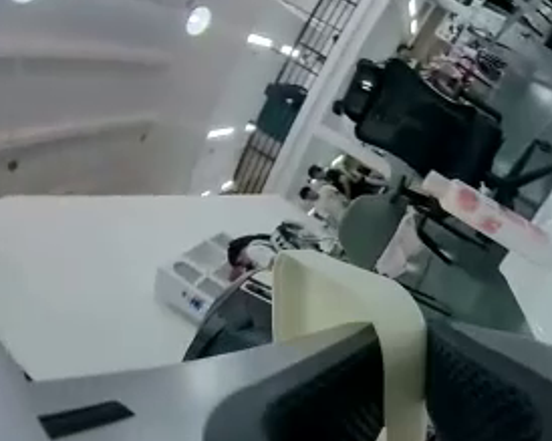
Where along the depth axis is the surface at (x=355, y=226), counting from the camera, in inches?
56 in

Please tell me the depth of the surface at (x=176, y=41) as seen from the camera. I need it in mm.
5701 mm

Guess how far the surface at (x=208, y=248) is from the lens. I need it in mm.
3127 mm

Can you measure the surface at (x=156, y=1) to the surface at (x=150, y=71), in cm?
134 cm

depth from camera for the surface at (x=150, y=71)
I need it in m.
5.86 m

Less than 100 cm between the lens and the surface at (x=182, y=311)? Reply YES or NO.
NO

